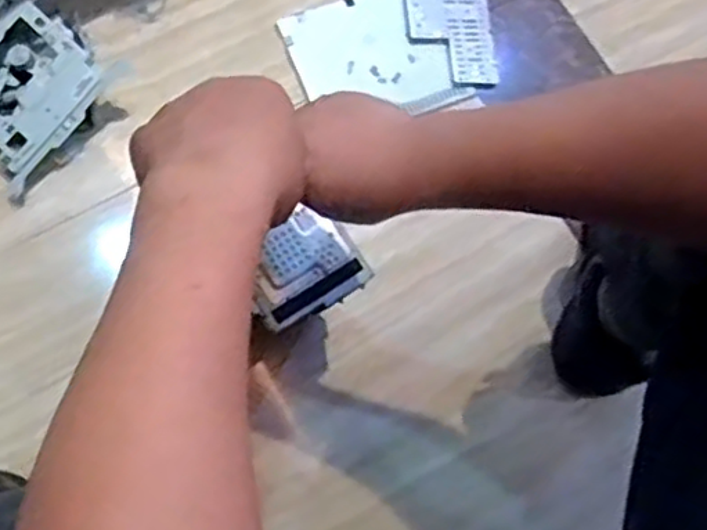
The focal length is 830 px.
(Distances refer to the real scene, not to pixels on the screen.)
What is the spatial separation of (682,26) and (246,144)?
852 mm

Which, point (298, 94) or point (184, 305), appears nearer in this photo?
point (184, 305)

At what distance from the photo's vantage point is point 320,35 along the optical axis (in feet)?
2.991

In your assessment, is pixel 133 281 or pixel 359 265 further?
pixel 359 265

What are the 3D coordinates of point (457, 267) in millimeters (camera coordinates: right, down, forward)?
(100, 1, 871)

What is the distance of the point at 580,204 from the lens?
451mm

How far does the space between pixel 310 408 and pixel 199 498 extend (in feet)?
1.788

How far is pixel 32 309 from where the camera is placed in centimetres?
77.0

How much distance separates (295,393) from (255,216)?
509 millimetres

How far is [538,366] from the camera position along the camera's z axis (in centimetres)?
88.2

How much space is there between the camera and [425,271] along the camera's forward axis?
87.0cm

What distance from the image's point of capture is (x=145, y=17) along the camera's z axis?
89.1cm

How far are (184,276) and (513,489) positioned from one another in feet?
2.008

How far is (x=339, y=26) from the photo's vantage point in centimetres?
92.1

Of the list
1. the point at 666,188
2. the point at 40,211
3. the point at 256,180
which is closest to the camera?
the point at 256,180

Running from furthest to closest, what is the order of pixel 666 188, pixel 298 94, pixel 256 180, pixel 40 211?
pixel 298 94
pixel 40 211
pixel 666 188
pixel 256 180

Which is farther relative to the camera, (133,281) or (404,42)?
(404,42)

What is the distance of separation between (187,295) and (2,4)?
61.9 cm

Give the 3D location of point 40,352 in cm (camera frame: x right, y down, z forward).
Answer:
(-30.1, 8.5, 76.9)

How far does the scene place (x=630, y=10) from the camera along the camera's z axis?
1.041 m

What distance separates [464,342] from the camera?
0.874 meters

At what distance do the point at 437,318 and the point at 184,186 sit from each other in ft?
1.865

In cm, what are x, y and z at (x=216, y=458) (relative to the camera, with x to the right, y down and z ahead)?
(-4.9, 6.8, 29.4)
